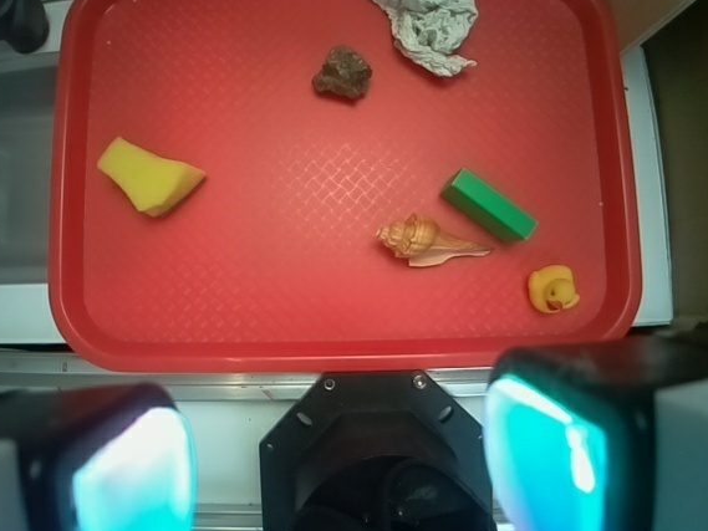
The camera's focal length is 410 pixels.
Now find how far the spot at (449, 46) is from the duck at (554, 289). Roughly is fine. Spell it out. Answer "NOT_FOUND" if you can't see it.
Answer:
one hundred seventy-eight millimetres
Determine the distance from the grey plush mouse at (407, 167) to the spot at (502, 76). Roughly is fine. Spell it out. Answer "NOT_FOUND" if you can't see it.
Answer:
NOT_FOUND
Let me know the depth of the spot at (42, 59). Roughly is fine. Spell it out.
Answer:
two hundred eighty-nine millimetres
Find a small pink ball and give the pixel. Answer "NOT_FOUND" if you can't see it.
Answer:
NOT_FOUND
